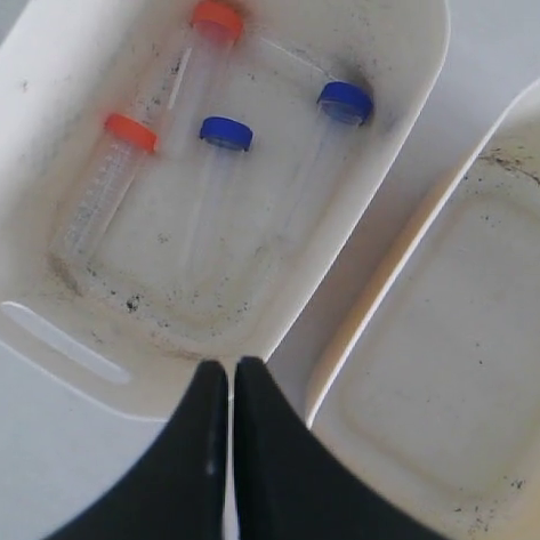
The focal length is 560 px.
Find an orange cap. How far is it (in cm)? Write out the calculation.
Position in the image: (123, 126)
Edge pixels: (108, 119), (155, 143)
Size in the image = sqrt((155 - 108)**2 + (143 - 119)**2) = 53 px
Actual size ~ 3.7 cm
Depth = focal length * actual size / size in the image = 560 * 3.7 / 53 = 39.1 cm
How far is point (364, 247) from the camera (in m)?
0.377
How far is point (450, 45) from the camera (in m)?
0.387
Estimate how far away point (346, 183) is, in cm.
38.2
